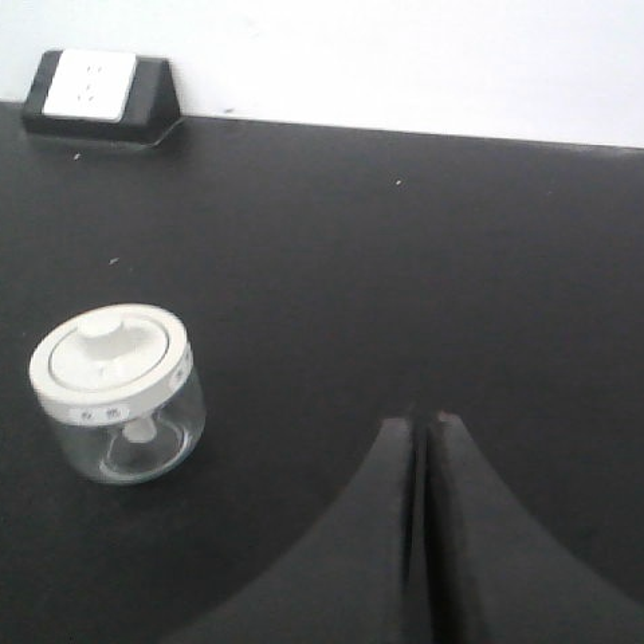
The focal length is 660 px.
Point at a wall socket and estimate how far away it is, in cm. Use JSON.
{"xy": [90, 86], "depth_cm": 74.4}
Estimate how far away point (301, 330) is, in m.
0.505
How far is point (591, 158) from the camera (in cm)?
75.3
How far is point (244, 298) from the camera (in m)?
0.535
